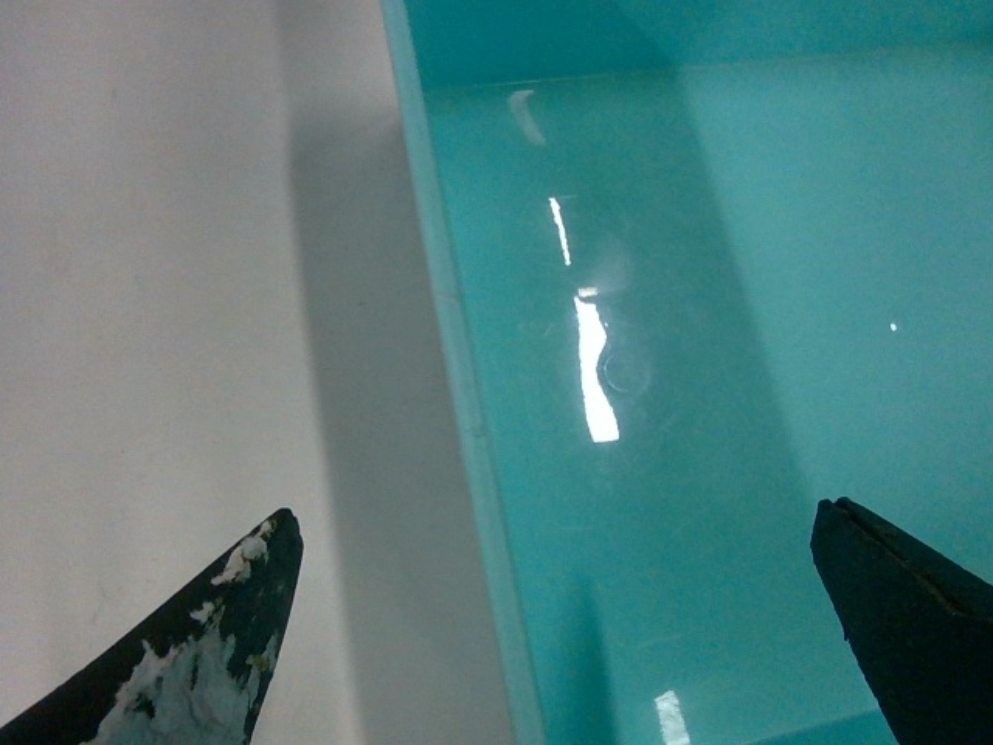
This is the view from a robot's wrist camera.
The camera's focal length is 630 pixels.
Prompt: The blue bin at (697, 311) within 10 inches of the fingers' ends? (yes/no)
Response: Yes.

